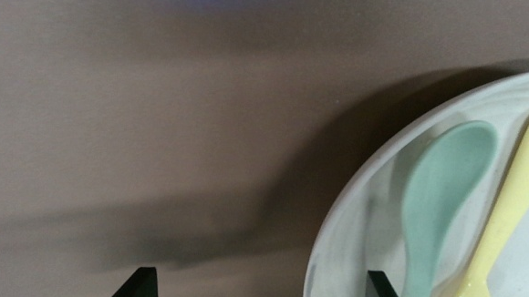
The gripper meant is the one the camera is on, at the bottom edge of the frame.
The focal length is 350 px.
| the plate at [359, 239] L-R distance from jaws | right: 2 inches |
